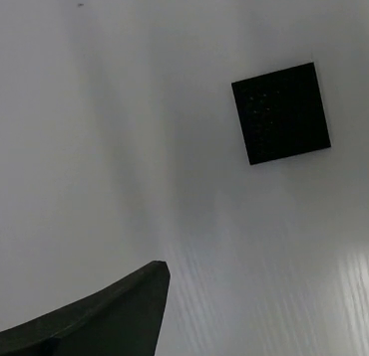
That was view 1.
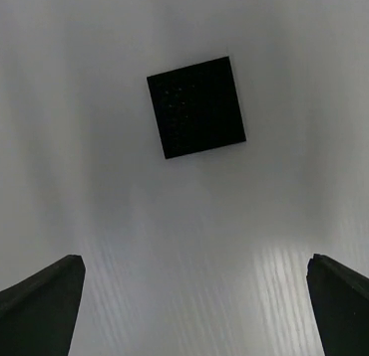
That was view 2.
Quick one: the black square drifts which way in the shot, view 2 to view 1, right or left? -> right
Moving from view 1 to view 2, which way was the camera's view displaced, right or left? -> right
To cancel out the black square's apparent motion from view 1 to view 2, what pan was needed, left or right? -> left
